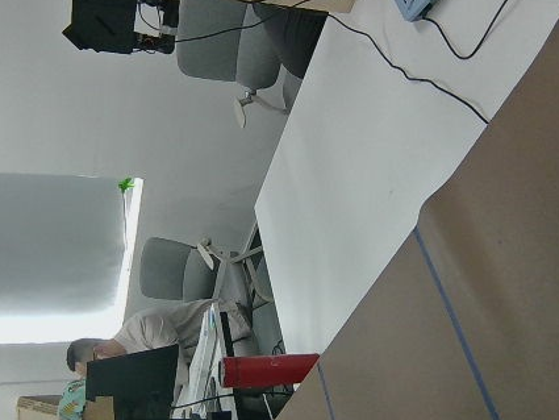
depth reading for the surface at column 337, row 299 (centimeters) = 127.8
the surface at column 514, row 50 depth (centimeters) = 79.9
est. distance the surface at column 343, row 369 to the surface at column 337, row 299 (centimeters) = 28.1
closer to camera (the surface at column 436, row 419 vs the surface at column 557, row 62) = surface at column 557, row 62
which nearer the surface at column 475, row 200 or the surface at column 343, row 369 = surface at column 475, row 200
